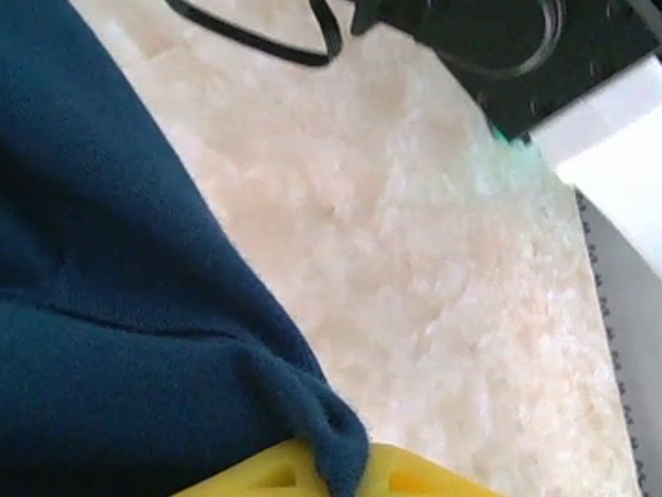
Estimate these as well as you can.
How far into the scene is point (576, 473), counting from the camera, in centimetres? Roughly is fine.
Maybe 62 centimetres.
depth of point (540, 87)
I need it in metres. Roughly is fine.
About 0.22 metres from the camera.
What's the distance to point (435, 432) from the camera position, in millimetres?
The camera is 485 millimetres from point (435, 432).
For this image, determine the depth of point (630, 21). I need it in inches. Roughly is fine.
Roughly 8 inches from the viewpoint.
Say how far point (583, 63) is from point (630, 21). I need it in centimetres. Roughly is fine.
I'd say 2 centimetres.
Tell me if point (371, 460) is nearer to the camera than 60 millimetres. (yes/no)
No.
